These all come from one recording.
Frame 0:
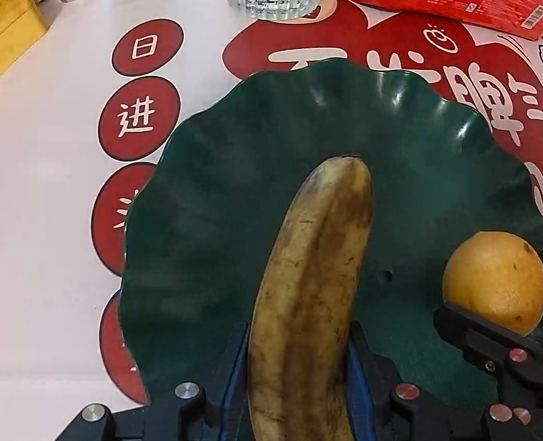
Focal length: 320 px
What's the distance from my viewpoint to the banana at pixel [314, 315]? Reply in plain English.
About 94 mm.

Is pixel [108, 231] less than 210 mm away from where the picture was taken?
Yes.

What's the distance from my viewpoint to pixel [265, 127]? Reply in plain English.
Approximately 156 mm.

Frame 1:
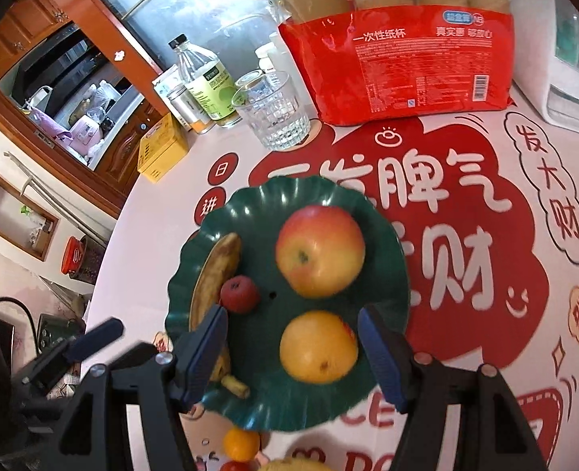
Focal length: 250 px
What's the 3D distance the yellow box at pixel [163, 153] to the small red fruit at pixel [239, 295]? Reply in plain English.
roughly 353 mm

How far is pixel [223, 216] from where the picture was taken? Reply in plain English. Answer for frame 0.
Somewhere near 148 mm.

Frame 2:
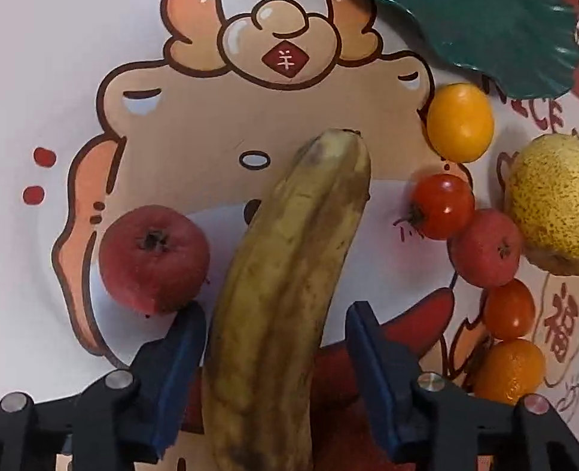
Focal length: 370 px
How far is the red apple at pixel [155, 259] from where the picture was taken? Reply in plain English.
Roughly 98 mm from the viewpoint.

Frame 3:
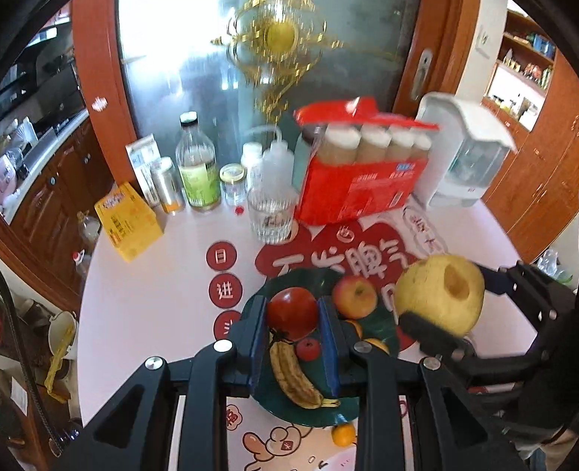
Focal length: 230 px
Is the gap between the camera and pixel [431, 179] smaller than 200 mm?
No.

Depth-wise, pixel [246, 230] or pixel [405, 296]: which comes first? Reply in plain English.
It's pixel [405, 296].

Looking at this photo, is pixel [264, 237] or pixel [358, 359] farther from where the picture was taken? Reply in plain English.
Farther: pixel [264, 237]

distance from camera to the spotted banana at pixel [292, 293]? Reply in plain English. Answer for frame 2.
Estimated at 103 mm.

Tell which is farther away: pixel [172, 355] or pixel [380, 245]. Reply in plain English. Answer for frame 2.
pixel [380, 245]

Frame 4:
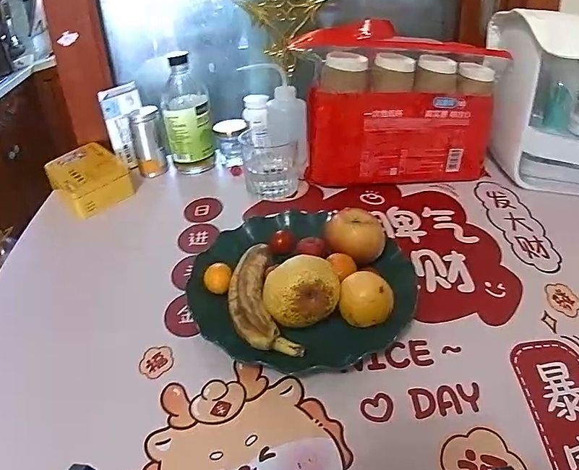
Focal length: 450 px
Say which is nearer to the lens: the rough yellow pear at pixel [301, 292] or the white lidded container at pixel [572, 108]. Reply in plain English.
The rough yellow pear, by the look of it.

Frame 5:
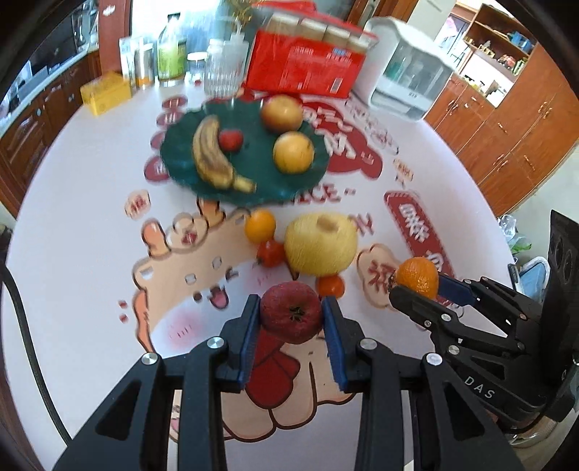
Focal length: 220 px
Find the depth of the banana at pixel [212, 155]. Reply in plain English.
Roughly 237 mm from the viewpoint.

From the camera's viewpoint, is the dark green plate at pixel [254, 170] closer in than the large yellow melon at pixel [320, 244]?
No.

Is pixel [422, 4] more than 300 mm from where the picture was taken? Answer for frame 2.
No.

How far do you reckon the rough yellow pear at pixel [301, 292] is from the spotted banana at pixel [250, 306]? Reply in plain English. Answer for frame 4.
53 mm

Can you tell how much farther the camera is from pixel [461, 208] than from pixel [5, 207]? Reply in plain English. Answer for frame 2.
Approximately 31 mm.

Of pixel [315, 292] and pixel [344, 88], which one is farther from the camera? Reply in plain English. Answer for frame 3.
Pixel [344, 88] is further.

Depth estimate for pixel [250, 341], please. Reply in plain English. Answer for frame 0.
I'd say 99 mm.

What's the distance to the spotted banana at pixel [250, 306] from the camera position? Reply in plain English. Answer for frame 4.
413 mm from the camera.

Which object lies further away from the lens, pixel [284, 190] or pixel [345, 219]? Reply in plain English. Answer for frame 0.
Looks like pixel [284, 190].

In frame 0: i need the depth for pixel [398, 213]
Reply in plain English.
Roughly 158 mm.

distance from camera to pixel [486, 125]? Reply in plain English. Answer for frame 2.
The camera is 138 mm from pixel [486, 125].

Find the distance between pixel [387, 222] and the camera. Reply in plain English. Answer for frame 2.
I'd say 151 mm.

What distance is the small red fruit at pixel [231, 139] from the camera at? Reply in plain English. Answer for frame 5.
It's about 265 mm away.

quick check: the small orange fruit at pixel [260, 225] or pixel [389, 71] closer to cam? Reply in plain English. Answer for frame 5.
The small orange fruit at pixel [260, 225] is the nearer one.

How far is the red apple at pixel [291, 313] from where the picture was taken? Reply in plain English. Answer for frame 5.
About 105 mm.

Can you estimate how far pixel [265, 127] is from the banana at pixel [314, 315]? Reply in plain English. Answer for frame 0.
That's roughly 100 mm.

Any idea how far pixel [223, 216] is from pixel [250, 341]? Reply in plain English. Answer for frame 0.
Around 66 mm.

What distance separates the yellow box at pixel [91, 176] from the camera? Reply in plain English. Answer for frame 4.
Maybe 645 mm.

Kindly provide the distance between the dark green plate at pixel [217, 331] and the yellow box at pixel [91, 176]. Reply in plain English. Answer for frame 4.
I'd say 384 mm.

